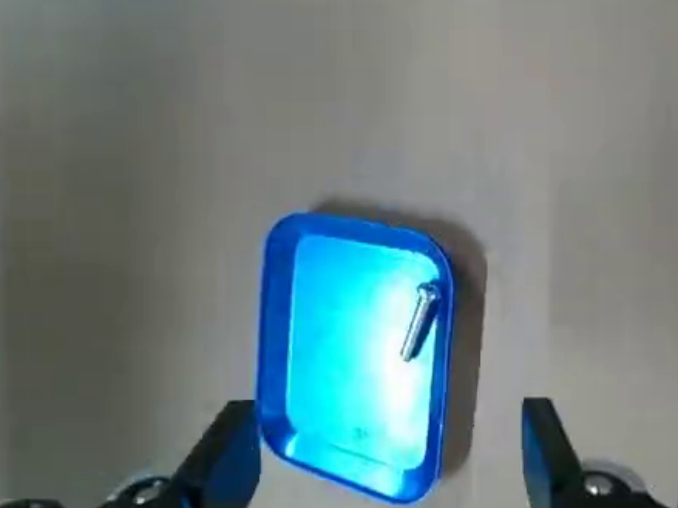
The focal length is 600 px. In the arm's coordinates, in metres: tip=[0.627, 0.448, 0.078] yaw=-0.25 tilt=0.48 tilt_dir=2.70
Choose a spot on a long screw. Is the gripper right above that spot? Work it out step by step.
Long screw: at (420, 321)
Going straight down, the gripper lands at: (498, 344)
Error right in the picture ≈ -0.027 m
Error up in the picture ≈ 0.009 m
Picture right, in the arm's axes = (cos(yaw), sin(yaw)) = (cos(-0.25), sin(-0.25)) = (0.969, -0.247)
Picture up, in the arm's axes = (-sin(yaw), cos(yaw)) = (0.247, 0.969)
Move = error right × picture right + error up × picture up = -0.027 × (0.969, -0.247) + 0.009 × (0.247, 0.969) = (-0.024, 0.015) m
Target = tip + move = (0.627, 0.448) + (-0.024, 0.015) = (0.603, 0.463) m
Distance to move = √((-0.024)² + 0.015²) = 0.028 m
Lined up (within 0.02 m)? 0.028 ≥ 0.02, so no
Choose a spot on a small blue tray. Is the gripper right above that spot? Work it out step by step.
Small blue tray: at (335, 357)
Going straight down, the gripper lands at: (498, 344)
Error right in the picture ≈ -0.070 m
Error up in the picture ≈ -0.012 m
Picture right, in the arm's axes = (cos(yaw), sin(yaw)) = (cos(-0.25), sin(-0.25)) = (0.969, -0.247)
Picture up, in the arm's axes = (-sin(yaw), cos(yaw)) = (0.247, 0.969)
Move = error right × picture right + error up × picture up = -0.070 × (0.969, -0.247) + (-0.012) × (0.247, 0.969) = (-0.071, 0.006) m
Target = tip + move = (0.627, 0.448) + (-0.071, 0.006) = (0.556, 0.454) m
Distance to move = √((-0.071)² + 0.006²) = 0.071 m
Lined up (within 0.02 m)? 0.071 ≥ 0.02, so no
